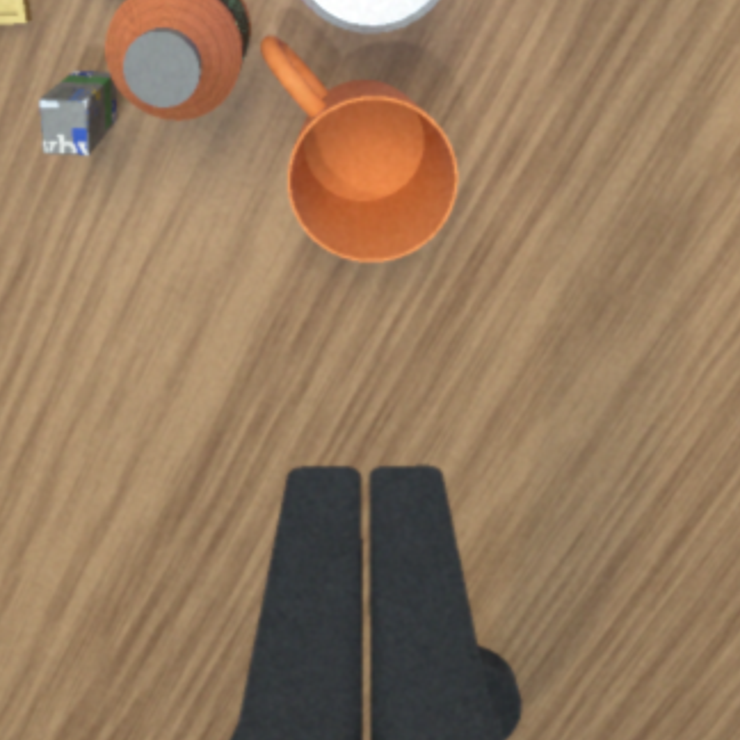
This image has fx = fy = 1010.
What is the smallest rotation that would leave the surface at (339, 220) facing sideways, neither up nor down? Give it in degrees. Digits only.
5
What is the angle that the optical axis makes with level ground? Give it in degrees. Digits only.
63
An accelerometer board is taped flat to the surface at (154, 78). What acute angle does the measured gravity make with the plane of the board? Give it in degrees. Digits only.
90
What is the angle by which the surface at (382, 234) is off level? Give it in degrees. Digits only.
85
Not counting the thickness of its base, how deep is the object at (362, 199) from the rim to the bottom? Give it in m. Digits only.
0.078
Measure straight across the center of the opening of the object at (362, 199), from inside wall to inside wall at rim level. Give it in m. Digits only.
0.078
